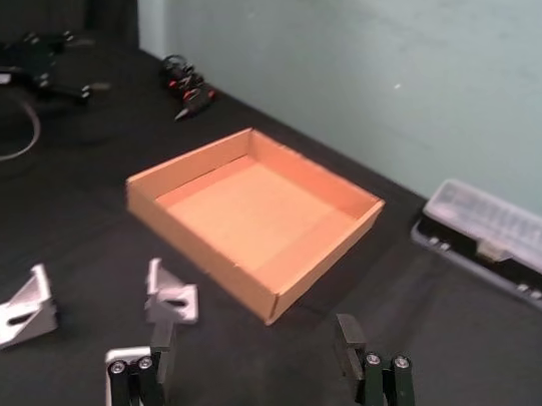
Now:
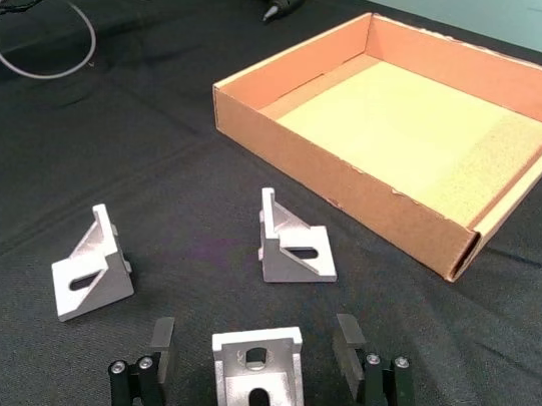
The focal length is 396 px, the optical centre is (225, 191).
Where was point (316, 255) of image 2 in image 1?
[186, 304]
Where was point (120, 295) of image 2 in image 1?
[46, 329]
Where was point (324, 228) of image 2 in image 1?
[195, 285]
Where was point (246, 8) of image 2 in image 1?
[165, 104]
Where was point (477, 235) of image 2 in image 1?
[277, 295]
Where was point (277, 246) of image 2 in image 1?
[154, 299]
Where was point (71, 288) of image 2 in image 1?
[8, 324]
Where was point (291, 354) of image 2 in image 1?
hidden
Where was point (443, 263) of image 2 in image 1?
[263, 312]
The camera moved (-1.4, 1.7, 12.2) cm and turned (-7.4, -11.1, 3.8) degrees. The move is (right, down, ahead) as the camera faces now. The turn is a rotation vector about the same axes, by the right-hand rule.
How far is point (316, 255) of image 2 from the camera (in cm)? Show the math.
Same point in image 1: (186, 304)
Lens distortion: small
Corrected for the turn = (186, 304) rotated by (7.4, 11.1, -3.8) degrees = (269, 250)
Disparity in x = 269 - 316 = -47 px
Pixels from centre = 269 - 225 = 44 px
Depth = (focal length * move right - pixels from centre * move ahead) / disparity = (396 * (-1.4) - 44 * 12.2) / (-47) = (-554.4 - 536.8) / (-47) = -1091.2 / (-47) = 23.2 cm
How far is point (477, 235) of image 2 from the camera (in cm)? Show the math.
Same point in image 1: (277, 295)
Lens distortion: small
Corrected for the turn = (277, 295) rotated by (7.4, 11.1, -3.8) degrees = (361, 239)
Disparity in x = 361 - 477 = -116 px
Pixels from centre = 361 - 225 = 136 px
Depth = (focal length * move right - pixels from centre * move ahead) / disparity = (396 * (-1.4) - 136 * 12.2) / (-116) = (-554.4 - 1659.2) / (-116) = -2213.6 / (-116) = 19.1 cm
